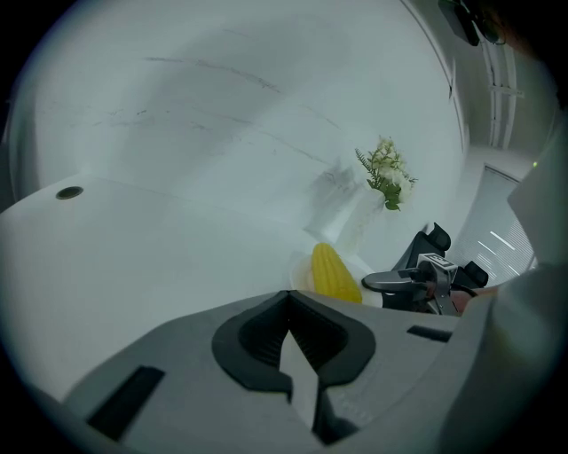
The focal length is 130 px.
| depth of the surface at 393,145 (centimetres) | 21.5 |
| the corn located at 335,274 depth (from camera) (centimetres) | 18.6 |
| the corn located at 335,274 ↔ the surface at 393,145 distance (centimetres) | 29.4 |
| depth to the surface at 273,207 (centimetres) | 38.7 |
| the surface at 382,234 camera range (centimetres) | 67.2 |
